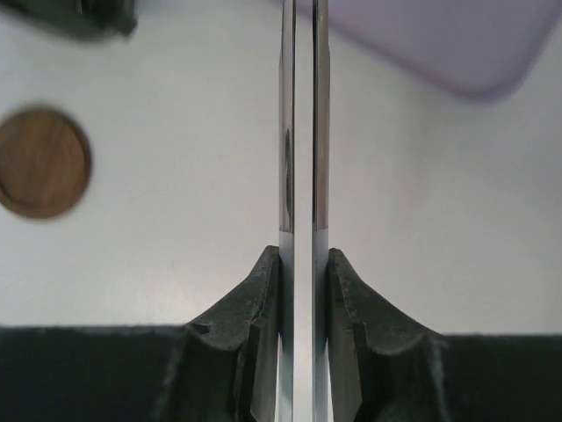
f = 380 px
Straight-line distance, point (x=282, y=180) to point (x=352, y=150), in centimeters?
around 5.7 cm
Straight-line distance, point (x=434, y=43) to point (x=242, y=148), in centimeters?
around 15.9 cm
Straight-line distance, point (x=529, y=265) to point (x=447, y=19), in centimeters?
around 18.6 cm
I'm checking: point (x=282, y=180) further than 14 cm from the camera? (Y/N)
Y
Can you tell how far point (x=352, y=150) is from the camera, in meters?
around 0.277 m
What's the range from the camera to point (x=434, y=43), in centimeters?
around 26.1 cm
